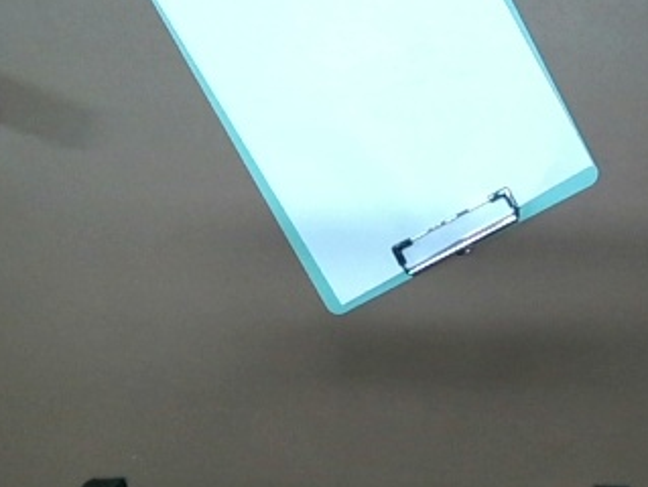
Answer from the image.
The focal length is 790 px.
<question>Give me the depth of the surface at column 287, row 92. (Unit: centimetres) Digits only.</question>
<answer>56.5</answer>
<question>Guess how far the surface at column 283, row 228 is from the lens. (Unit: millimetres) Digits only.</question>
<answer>586</answer>
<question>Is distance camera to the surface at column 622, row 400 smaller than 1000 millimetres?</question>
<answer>Yes.</answer>
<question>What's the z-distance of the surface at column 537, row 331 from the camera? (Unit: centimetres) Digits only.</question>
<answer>57.2</answer>
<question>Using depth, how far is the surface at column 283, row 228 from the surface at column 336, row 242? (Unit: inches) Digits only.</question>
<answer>1.6</answer>
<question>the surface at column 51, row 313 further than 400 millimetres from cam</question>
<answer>Yes.</answer>
